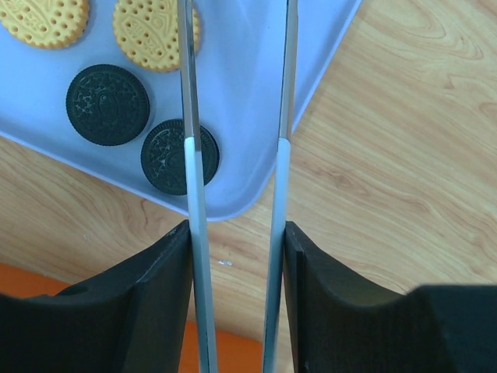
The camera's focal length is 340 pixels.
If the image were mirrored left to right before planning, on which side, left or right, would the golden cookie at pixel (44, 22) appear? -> Right.
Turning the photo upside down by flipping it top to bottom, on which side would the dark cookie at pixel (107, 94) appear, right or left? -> Left.
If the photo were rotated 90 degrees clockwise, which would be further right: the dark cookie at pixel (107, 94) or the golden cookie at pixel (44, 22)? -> The golden cookie.
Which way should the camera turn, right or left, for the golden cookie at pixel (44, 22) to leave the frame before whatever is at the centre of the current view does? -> Right.
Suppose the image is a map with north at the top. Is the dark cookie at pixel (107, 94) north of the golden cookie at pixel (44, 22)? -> No.
